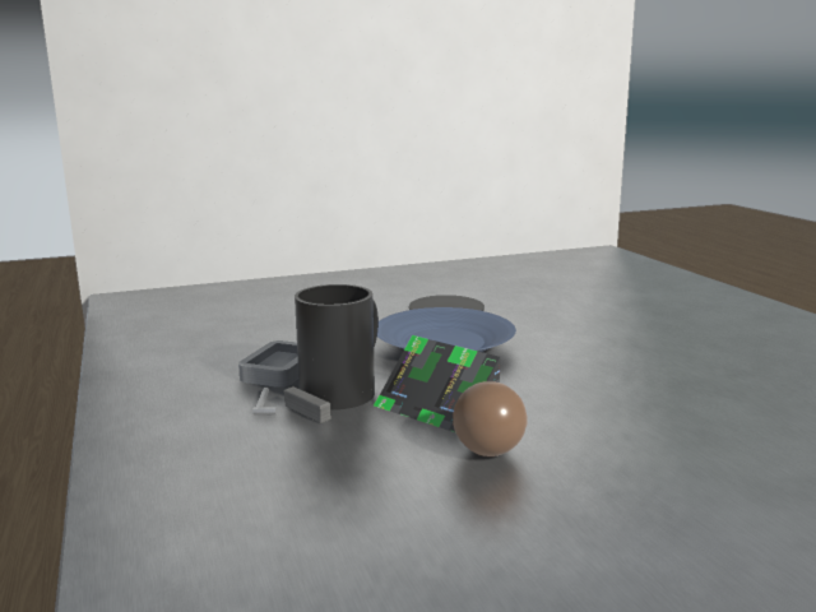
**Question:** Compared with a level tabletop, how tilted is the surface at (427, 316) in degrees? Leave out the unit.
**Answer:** 25

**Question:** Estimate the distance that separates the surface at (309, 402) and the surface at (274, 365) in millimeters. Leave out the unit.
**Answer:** 118

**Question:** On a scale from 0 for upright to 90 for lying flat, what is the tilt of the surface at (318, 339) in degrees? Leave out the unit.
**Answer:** 0

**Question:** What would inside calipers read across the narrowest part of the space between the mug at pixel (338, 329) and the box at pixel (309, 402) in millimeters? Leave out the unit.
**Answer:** 6

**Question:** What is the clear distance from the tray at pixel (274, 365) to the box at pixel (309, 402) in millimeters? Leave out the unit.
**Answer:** 41

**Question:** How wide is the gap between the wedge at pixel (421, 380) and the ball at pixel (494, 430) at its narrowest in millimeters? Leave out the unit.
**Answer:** 16

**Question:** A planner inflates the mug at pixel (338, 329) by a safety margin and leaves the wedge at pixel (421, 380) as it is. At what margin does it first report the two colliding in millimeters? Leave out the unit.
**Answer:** 9

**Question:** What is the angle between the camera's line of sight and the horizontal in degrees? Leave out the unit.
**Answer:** 17

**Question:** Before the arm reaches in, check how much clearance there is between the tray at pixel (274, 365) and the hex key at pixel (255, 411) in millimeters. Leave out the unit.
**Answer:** 14

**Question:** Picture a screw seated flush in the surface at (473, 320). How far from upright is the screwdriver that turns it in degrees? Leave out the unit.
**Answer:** 26

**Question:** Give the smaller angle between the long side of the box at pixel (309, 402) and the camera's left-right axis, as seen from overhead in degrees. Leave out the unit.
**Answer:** 45

